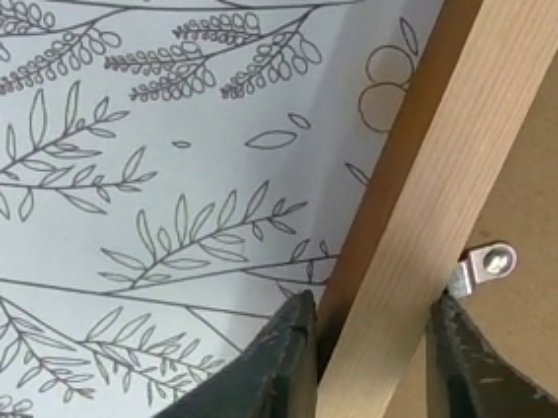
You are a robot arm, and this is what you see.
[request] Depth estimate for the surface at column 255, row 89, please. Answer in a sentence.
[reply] That's 141 millimeters.
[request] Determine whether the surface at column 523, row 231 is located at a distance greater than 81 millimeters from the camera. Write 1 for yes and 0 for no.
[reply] 1
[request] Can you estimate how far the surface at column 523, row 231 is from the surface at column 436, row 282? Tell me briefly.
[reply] roughly 25 millimeters
